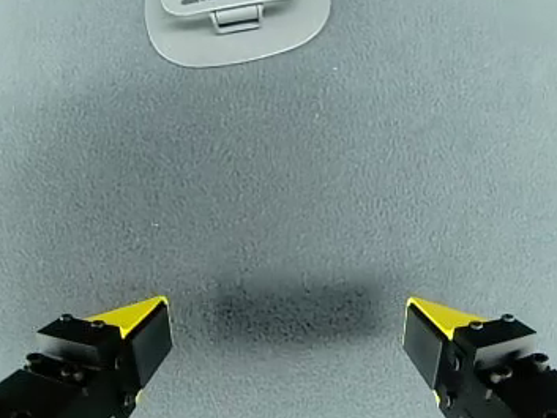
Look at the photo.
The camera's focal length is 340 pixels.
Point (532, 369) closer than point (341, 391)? Yes
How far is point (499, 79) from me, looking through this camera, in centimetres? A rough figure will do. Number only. 12
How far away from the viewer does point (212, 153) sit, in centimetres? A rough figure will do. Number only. 12
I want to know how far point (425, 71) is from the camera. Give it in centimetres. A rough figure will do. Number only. 12
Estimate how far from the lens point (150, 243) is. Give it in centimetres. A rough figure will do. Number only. 12
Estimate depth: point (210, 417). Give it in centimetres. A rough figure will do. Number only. 12
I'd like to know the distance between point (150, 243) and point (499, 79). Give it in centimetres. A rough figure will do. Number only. 17
